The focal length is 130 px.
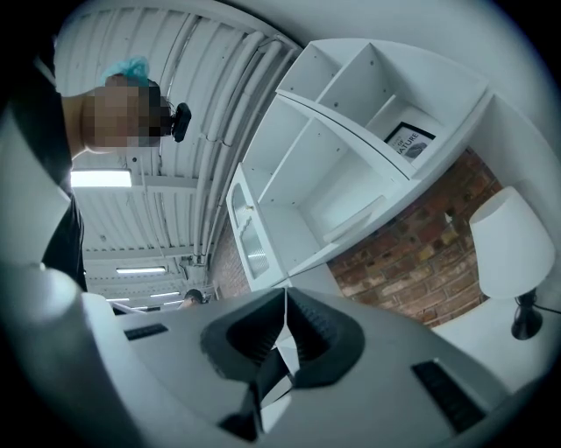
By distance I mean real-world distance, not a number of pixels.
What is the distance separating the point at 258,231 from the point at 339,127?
43.4cm

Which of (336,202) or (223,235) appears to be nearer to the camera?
(336,202)

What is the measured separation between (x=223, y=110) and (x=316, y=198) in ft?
3.337

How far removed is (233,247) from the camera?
73.04 inches

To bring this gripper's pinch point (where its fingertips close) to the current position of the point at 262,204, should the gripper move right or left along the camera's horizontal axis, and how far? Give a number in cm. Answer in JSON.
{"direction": "left", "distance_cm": 8.1}

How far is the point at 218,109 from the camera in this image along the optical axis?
789mm

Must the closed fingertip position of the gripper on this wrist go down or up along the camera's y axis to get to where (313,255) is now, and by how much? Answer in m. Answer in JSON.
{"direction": "down", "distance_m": 0.032}

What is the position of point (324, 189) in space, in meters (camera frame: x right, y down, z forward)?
(0.186, -0.151, 0.567)

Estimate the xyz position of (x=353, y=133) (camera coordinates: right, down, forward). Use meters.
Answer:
(0.154, -0.197, 0.237)

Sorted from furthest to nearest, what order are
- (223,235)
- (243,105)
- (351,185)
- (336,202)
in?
(223,235)
(243,105)
(336,202)
(351,185)

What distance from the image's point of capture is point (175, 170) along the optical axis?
1360 millimetres

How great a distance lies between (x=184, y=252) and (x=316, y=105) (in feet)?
11.370

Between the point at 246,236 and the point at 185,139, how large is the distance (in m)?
1.450

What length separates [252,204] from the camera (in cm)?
54.6

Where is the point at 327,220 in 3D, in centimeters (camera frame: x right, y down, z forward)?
(19.4, -1.3, 56.4)

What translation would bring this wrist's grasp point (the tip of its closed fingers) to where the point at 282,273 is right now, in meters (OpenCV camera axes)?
(0.005, 0.107, 0.297)

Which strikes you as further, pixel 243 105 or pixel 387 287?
pixel 243 105

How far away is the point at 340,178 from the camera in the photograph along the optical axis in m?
0.506

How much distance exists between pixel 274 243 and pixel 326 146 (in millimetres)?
393

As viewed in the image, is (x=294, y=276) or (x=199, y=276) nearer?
(x=294, y=276)

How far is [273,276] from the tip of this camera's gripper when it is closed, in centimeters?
36.1

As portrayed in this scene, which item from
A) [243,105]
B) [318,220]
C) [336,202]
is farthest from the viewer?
[243,105]

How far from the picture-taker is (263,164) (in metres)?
0.728

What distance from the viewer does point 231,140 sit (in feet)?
3.412

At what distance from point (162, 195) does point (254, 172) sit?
72.51 inches

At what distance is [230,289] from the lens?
2.028 m

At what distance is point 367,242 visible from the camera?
1.584 feet
